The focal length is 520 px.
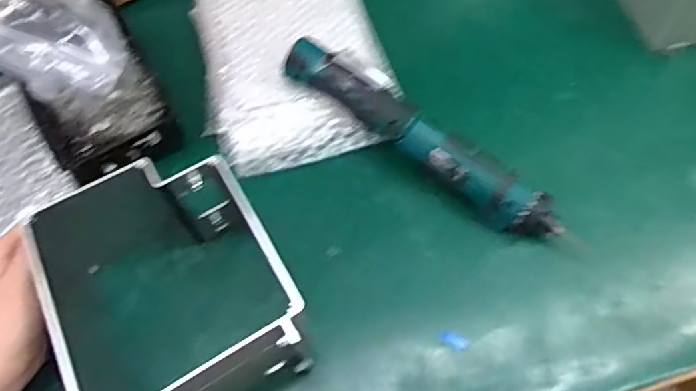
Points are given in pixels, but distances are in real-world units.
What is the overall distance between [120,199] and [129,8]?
0.772 feet

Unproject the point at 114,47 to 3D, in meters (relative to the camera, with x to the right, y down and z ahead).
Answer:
(-0.192, -0.122, 0.415)

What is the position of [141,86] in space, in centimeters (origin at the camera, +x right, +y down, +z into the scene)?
(-18.8, -10.1, 46.3)

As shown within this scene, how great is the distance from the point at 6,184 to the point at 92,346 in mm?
168

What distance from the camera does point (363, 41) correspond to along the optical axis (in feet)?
1.637

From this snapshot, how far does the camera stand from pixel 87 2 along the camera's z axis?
39.3cm

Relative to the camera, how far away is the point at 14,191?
0.443 meters

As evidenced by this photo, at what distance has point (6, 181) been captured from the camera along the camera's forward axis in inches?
17.68

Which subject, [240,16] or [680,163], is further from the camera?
[240,16]

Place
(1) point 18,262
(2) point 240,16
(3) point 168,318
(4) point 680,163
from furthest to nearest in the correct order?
(2) point 240,16
(4) point 680,163
(3) point 168,318
(1) point 18,262

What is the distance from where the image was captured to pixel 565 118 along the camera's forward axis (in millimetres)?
483

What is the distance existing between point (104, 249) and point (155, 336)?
0.080 metres

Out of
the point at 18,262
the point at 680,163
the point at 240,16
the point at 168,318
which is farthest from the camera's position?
the point at 240,16

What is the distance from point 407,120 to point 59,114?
0.283 m

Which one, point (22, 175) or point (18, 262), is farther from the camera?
point (22, 175)

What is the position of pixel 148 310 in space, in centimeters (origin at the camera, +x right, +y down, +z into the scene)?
(-15.6, 8.9, 41.3)

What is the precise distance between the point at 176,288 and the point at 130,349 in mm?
55

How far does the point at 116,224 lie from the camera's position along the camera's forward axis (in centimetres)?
41.7

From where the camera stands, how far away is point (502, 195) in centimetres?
41.1

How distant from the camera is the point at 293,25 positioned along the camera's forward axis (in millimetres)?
502

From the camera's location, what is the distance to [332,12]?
1.668 ft

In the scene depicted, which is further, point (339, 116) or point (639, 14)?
point (639, 14)

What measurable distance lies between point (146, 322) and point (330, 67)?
0.829 feet
